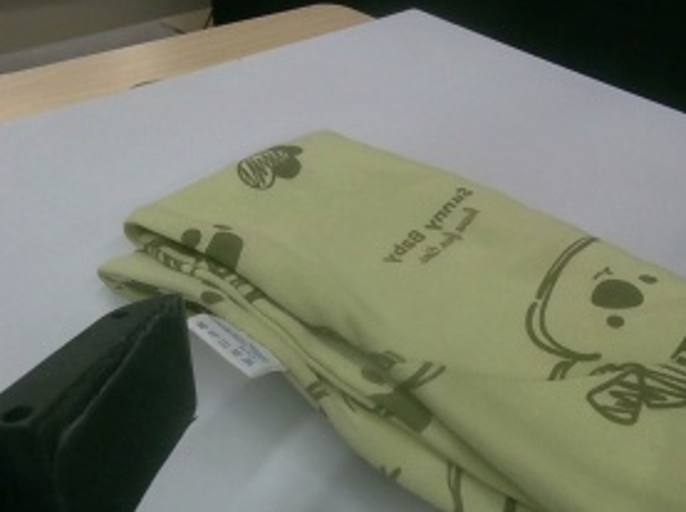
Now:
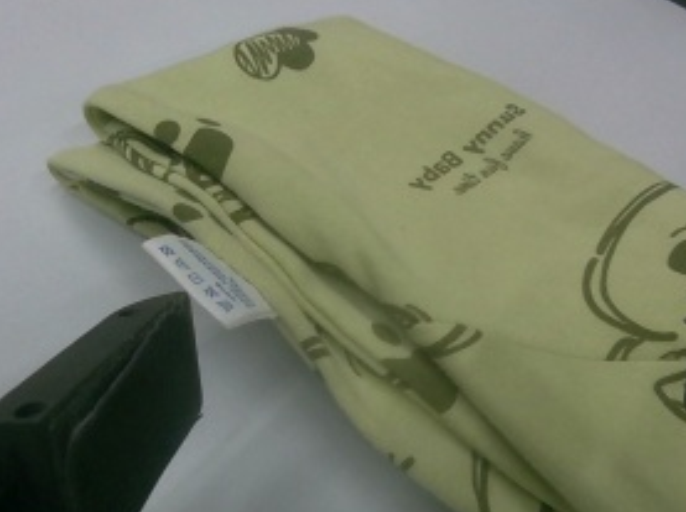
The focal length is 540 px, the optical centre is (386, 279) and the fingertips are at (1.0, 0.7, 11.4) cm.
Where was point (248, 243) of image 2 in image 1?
[261, 317]
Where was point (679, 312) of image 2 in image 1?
[601, 337]
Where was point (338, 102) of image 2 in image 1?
[322, 201]
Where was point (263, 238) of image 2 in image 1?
[271, 312]
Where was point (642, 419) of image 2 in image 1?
[579, 422]
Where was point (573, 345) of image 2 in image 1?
[520, 370]
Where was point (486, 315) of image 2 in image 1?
[449, 353]
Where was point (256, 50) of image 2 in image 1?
[254, 166]
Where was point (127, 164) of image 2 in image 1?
[161, 265]
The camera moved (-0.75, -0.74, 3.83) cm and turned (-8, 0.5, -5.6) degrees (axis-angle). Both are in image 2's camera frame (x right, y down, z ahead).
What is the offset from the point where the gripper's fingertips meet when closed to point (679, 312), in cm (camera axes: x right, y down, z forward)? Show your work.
Match in image 1: (601, 337)
Lens distortion: small
Corrected for the turn = (601, 337) rotated by (8, -0.5, 5.6) degrees = (591, 282)
Shift in x = 591 − 679 = -88 px
Pixels from centre = 591 − 386 = 205 px
Depth = (focal length × move right − pixels from centre × move ahead) ÷ shift = (540 × (-0.75) − 205 × 3.83) ÷ (-88) = (-405 − 785.15) ÷ (-88) = -1190.15 ÷ (-88) = 13.5 cm
Right of the camera = (x − centre x) × depth ÷ focal length = (679 − 386) × 13.5 ÷ 540 = 7.3 cm
Down from the camera = (y − centre y) × depth ÷ focal length = (312 − 279) × 13.5 ÷ 540 = 0.8 cm
Offset = (right, down, depth) − fingertips = (7.3, 0.8, 13.5) − (1.0, 0.7, 11.4) = (6.3, 0.1, 2.1) cm
If I closed now, would that point be between the fingertips? no
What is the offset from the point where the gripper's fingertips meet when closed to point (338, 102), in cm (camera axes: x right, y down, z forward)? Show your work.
Match in image 1: (322, 201)
Lens distortion: small, but the shift is too small to rely on once the turn is undone
Estimated depth ≈ 17.4 cm
Right of the camera = (x − centre x) × depth ÷ focal length = (338 − 386) × 17.4 ÷ 540 = -1.5 cm
Down from the camera = (y − centre y) × depth ÷ focal length = (102 − 279) × 17.4 ÷ 540 = -5.7 cm
Offset = (right, down, depth) − fingertips = (-1.5, -5.7, 17.4) − (1.0, 0.7, 11.4) = (-2.5, -6.4, 6.0) cm
If I closed now, would that point be between the fingertips? no
